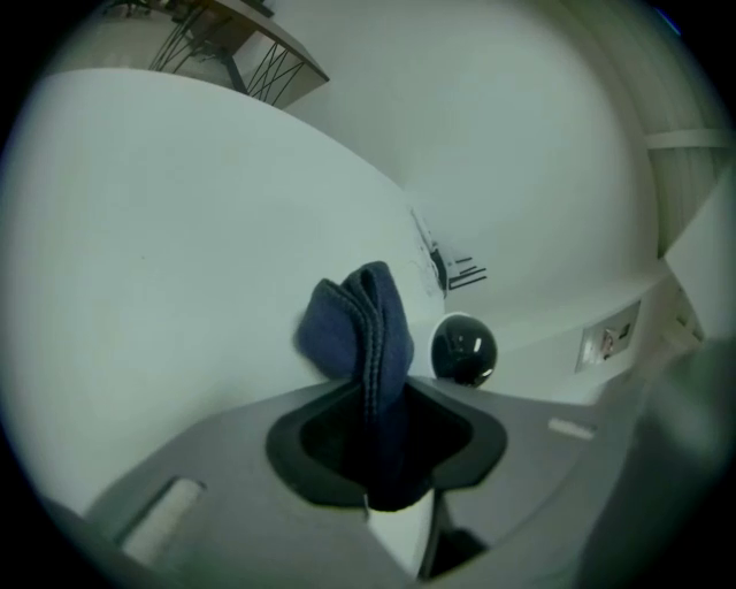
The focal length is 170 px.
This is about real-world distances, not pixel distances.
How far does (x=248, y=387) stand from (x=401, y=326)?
0.300 feet

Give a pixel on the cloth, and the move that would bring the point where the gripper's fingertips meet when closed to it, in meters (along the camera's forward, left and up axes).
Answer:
(362, 328), offset (-0.005, 0.015, 0.031)

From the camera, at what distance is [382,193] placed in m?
0.42

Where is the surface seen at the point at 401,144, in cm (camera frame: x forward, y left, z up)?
(78.7, -15.7, 82.3)

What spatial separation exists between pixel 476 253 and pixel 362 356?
1022mm

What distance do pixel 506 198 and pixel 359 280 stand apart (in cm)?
106.7

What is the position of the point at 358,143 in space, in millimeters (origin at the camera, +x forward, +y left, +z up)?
(849, 93, 892)

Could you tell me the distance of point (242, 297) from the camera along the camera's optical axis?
80mm

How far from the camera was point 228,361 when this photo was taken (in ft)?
0.21

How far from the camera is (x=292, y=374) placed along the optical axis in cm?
9.1

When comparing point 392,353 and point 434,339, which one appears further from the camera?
point 434,339

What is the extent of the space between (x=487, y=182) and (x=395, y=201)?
2.094 feet

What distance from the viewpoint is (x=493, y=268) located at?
88.8 cm

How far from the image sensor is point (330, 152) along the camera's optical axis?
23.0 cm

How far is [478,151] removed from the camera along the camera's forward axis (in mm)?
676

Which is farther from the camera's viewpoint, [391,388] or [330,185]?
[330,185]

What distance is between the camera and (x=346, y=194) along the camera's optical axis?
0.23 metres

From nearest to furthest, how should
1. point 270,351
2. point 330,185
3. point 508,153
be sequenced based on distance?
point 270,351 → point 330,185 → point 508,153
